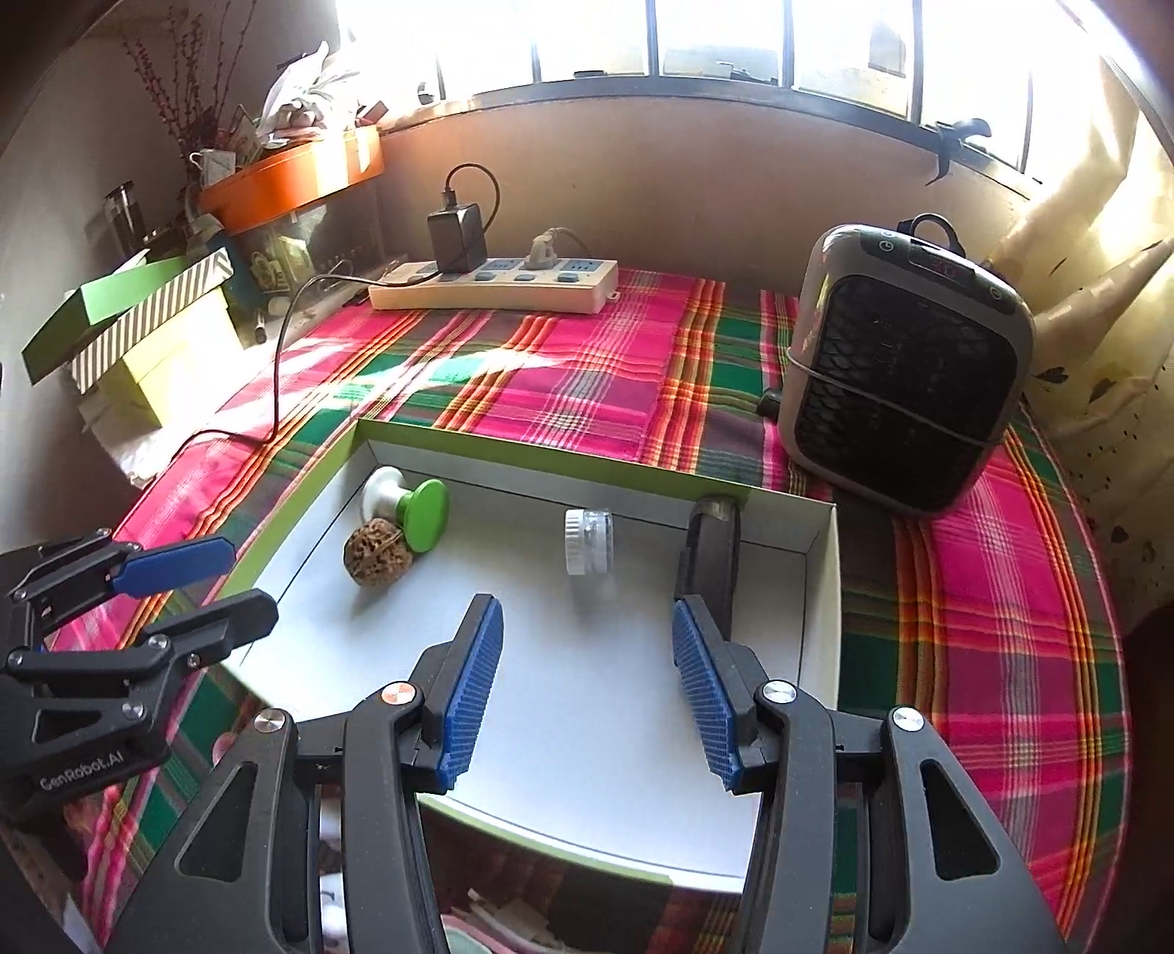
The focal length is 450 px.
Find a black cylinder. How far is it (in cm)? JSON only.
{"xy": [709, 553], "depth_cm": 16.4}
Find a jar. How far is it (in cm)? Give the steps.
Position in the image: (588, 541)
Opposite edges: (588, 510), (588, 576)
Size in the image = 576 - 510 = 66 px
Physical size ~ 2.6 cm
Distance = focal length * physical size / size in the image = 450 * 2.6 / 66 = 17.7 cm
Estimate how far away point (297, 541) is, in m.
0.193
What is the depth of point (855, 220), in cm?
33.4
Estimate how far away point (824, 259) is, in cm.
15.6
